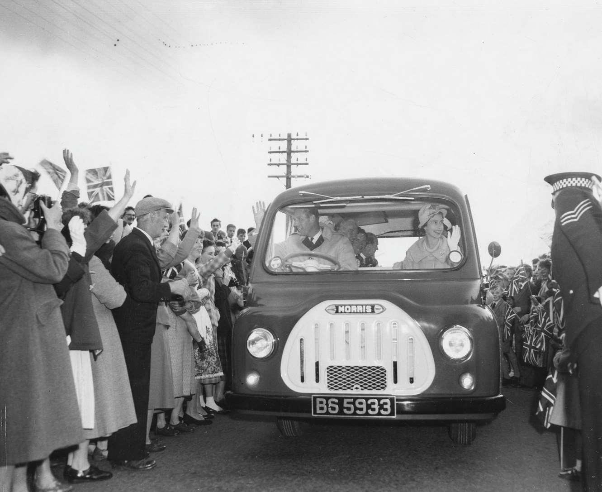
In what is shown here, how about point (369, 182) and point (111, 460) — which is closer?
point (111, 460)

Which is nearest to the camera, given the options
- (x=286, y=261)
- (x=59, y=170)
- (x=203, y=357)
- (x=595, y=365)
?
(x=595, y=365)

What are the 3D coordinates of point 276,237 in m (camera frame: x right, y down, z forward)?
(-0.22, -0.07, 5.54)

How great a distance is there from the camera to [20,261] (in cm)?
338

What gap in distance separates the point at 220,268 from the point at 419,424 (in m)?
3.08

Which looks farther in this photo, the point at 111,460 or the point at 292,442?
the point at 292,442

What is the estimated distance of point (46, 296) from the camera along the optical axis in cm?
361

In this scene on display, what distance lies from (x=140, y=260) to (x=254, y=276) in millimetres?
1058

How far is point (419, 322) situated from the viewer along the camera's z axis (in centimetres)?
432

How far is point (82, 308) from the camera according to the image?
4105 mm

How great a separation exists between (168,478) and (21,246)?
1.97 m

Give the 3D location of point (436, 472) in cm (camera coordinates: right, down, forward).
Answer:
(98, 163, 443)

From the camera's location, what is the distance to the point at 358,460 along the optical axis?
4773 millimetres

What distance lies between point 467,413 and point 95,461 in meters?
2.86

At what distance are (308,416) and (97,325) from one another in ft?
5.23

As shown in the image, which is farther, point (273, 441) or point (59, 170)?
point (273, 441)

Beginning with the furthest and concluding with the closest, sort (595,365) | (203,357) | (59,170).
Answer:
1. (203,357)
2. (59,170)
3. (595,365)

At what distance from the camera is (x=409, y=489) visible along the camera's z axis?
4.05m

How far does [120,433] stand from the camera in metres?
4.57

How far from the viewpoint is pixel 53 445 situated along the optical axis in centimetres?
345

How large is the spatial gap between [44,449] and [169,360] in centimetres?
193

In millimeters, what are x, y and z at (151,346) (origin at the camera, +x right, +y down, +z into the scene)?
(-1214, 818, 4992)

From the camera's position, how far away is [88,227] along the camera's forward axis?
420cm
